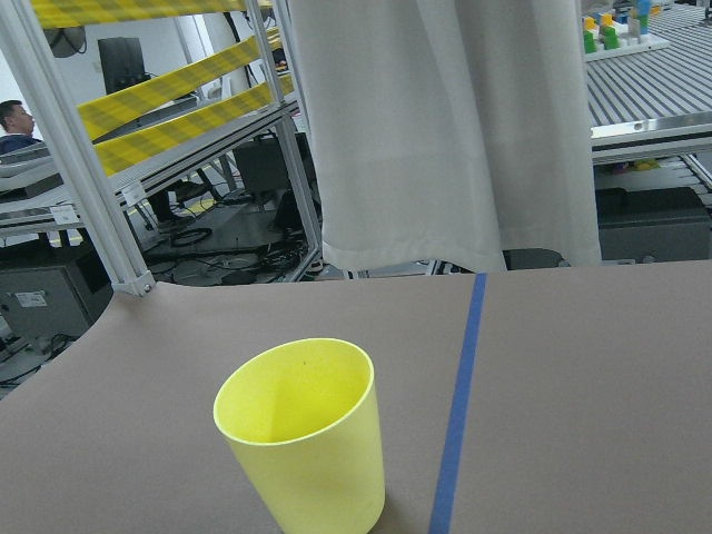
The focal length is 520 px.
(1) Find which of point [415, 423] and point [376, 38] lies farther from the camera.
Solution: point [376, 38]
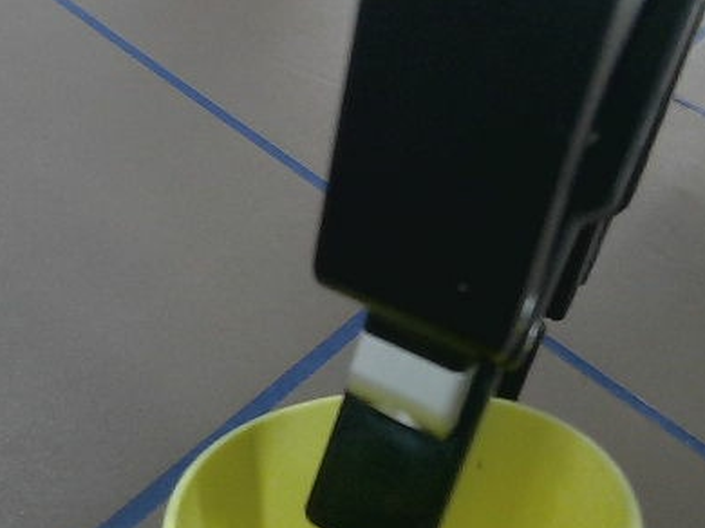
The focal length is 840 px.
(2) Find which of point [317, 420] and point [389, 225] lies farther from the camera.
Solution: point [317, 420]
